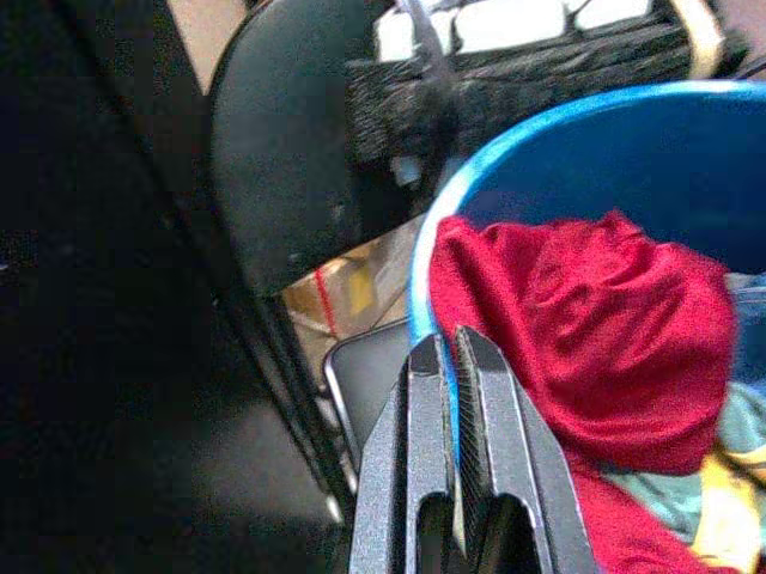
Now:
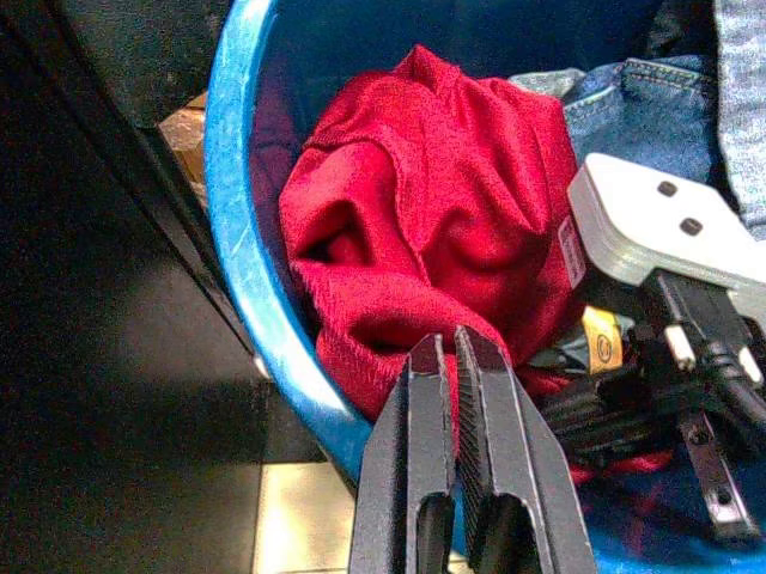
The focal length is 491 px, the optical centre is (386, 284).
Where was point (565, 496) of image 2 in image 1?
on the gripper
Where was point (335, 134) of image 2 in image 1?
hidden
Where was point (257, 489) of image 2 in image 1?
out of view
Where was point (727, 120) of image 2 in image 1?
out of view
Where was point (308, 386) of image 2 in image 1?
out of view
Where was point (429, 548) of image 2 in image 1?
on the gripper
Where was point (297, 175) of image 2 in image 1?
hidden
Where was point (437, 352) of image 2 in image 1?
on the gripper
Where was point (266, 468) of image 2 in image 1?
out of view
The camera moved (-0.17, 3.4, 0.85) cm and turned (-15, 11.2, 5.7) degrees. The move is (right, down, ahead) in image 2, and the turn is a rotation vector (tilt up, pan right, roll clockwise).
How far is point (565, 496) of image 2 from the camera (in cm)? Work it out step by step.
In image 1: it moves with the camera, so can't triangulate
Depth by eye ≈ 6.9 cm
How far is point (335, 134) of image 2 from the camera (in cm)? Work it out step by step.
In image 1: hidden, so can't triangulate
Depth by eye ≈ 18.1 cm
